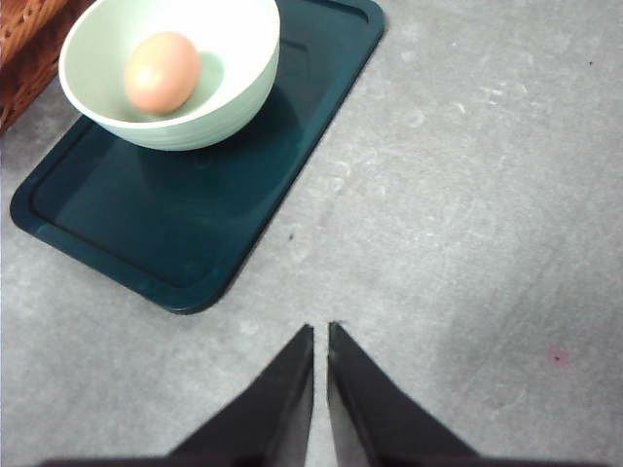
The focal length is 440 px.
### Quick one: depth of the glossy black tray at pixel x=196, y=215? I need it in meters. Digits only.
0.277

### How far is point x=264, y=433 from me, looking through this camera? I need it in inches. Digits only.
2.9

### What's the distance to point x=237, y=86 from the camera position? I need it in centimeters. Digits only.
30.6

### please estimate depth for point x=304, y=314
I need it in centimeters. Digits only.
24.9

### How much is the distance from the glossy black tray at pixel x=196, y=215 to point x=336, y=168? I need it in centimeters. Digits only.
9.4

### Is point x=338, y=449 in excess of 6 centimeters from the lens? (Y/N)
Y

